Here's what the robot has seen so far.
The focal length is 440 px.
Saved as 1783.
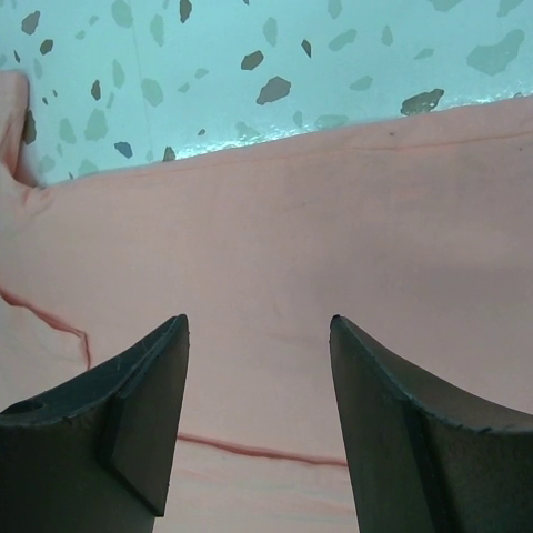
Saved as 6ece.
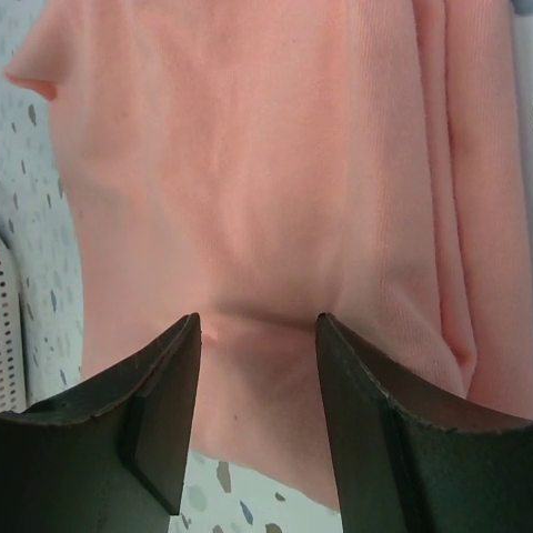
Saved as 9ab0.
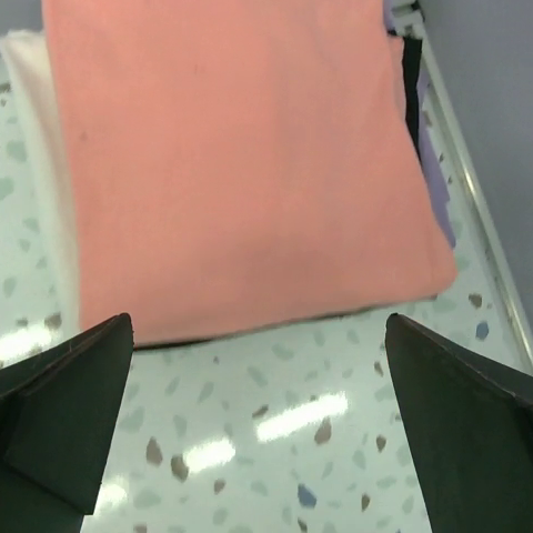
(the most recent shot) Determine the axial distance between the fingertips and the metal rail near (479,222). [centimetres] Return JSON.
{"result_cm": 20.3}
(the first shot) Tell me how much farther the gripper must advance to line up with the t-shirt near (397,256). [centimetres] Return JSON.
{"result_cm": 6.9}
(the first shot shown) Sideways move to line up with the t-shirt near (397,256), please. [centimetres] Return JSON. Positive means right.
{"right_cm": 7.2}
